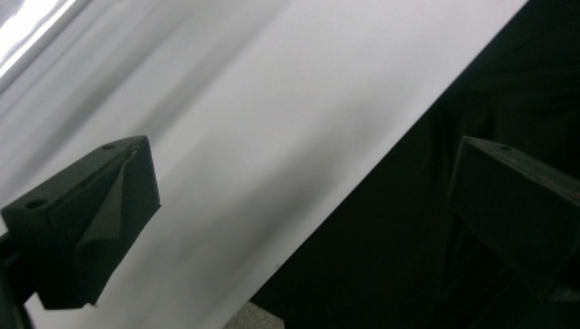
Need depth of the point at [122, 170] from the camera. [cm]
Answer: About 7.0 cm.
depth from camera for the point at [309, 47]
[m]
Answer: About 0.116 m.
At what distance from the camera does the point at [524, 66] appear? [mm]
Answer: About 216 mm.
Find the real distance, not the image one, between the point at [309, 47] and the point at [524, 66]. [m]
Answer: About 0.193 m.
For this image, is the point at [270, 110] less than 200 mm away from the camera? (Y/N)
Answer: Y.
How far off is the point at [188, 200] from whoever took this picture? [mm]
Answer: About 116 mm.
